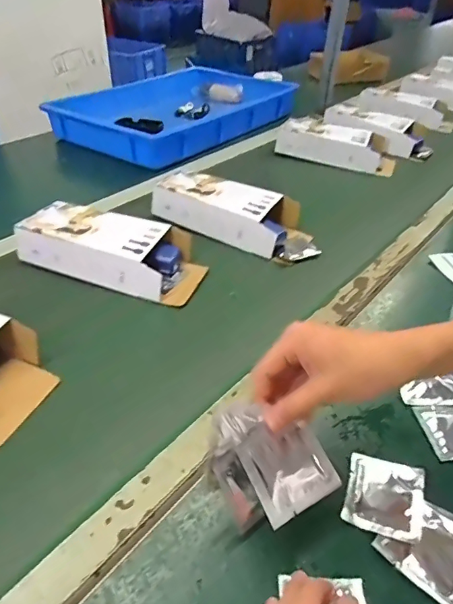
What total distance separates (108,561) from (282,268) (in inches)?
17.41

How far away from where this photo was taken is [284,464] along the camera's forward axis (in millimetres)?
364

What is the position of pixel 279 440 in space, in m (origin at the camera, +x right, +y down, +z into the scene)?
(0.043, 0.114, 0.367)

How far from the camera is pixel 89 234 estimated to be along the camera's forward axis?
608 mm

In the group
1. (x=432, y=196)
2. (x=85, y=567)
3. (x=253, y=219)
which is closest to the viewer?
(x=85, y=567)

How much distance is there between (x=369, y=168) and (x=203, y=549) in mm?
783

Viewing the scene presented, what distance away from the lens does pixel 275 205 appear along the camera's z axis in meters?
0.723

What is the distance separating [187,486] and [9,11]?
1863 mm

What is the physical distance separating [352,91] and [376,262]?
3.190 ft

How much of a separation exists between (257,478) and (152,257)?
1.149 feet

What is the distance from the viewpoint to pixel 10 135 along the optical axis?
5.965 feet

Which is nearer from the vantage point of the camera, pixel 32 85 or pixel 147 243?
pixel 147 243

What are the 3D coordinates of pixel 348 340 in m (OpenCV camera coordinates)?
(0.090, 0.028, 0.331)

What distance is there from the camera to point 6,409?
45.3 cm

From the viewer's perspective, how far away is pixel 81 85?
180.1cm

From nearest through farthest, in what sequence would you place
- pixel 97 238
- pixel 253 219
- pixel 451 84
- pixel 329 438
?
pixel 329 438 < pixel 97 238 < pixel 253 219 < pixel 451 84

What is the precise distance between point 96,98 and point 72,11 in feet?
2.358

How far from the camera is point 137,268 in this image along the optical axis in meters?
0.573

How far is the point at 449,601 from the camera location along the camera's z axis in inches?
13.06

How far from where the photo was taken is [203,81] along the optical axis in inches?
49.97

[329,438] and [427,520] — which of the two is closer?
[427,520]

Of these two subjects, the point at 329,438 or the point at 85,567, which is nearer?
the point at 85,567

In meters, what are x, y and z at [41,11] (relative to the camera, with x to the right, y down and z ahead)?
(-0.674, -1.057, 1.634)
